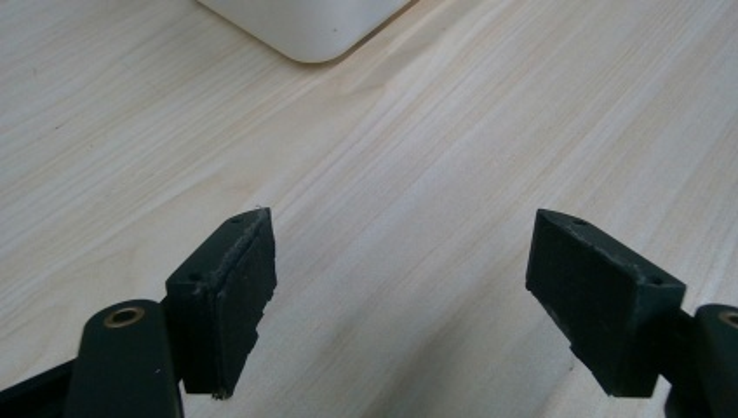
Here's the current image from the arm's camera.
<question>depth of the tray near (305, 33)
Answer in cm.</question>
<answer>roughly 17.7 cm</answer>
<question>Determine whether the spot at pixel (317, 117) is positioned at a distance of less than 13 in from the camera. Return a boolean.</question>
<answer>true</answer>
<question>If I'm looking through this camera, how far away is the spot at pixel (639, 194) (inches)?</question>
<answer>roughly 5.9 in</answer>
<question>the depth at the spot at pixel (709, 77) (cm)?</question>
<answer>roughly 17.7 cm</answer>
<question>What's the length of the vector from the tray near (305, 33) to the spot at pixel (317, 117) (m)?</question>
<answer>roughly 0.039 m</answer>
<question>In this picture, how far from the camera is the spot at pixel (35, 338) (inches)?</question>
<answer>roughly 5.5 in</answer>
